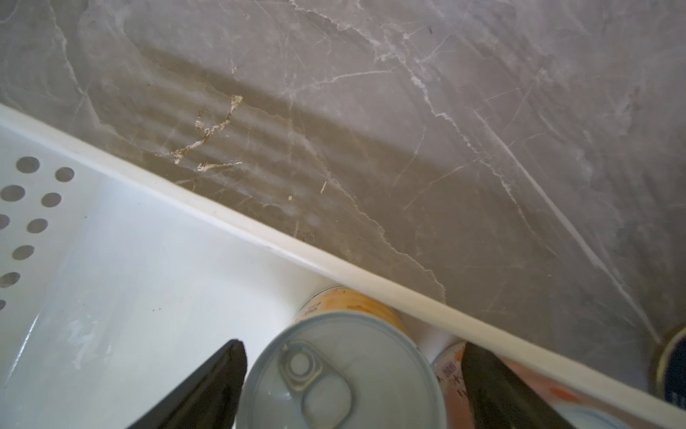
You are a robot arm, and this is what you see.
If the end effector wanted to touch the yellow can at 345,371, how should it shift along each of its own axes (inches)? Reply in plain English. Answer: Using the gripper's own axes, the move from the fingertips to the yellow can at 345,371 is 0.1 in to the left, 0.1 in down and 0.2 in back.
